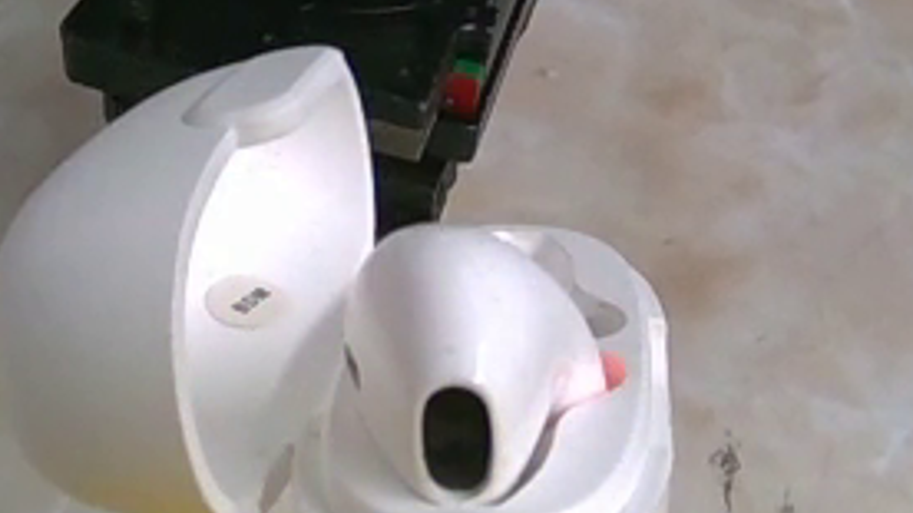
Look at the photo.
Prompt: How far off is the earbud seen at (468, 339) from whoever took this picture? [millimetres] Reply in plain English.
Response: Estimated at 65 mm.

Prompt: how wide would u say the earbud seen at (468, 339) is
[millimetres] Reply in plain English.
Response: I'd estimate 13 mm.

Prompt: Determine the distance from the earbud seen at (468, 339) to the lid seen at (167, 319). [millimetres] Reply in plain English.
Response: Looks like 15 mm.

